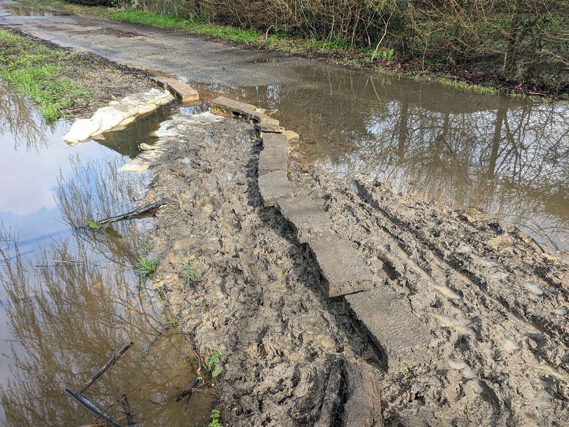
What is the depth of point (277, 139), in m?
5.215
